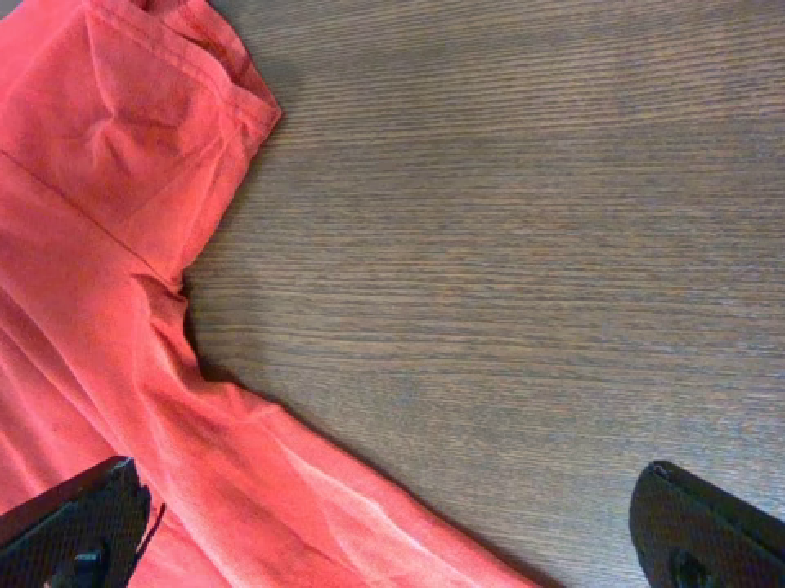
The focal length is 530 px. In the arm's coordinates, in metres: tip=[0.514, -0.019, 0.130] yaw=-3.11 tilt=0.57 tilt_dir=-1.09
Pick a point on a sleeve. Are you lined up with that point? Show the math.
Sleeve: pixel (131, 115)
Where the gripper would land: (476, 399)
Gap right in the image ≈ -0.170 m
Gap up in the image ≈ 0.137 m
Image right, in the arm's axes = (cos(yaw), sin(yaw)) = (cos(-3.11), sin(-3.11)) = (-1.000, -0.032)
Image up, in the arm's axes = (-sin(yaw), cos(yaw)) = (0.032, -1.000)
Move = gap right × image right + gap up × image up = -0.170 × (-1.000, -0.032) + 0.137 × (0.032, -1.000) = (0.174, -0.132) m
Target = tip + move = (0.514, -0.019) + (0.174, -0.132) = (0.688, -0.151) m
Distance to move = √(0.174² + (-0.132)²) = 0.218 m
Lined up (within 0.02 m)? 0.218 ≥ 0.02, so no
